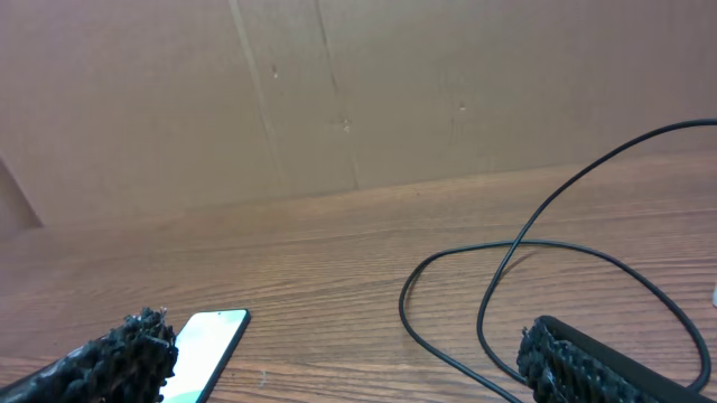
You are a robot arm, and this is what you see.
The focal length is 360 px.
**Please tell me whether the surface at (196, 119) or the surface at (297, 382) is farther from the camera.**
surface at (196, 119)

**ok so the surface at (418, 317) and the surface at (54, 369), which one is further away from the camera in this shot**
surface at (418, 317)

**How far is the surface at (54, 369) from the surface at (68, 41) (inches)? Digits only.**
32.6

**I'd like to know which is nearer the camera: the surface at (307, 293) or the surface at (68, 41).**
surface at (307, 293)

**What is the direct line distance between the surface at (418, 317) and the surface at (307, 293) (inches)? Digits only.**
5.3

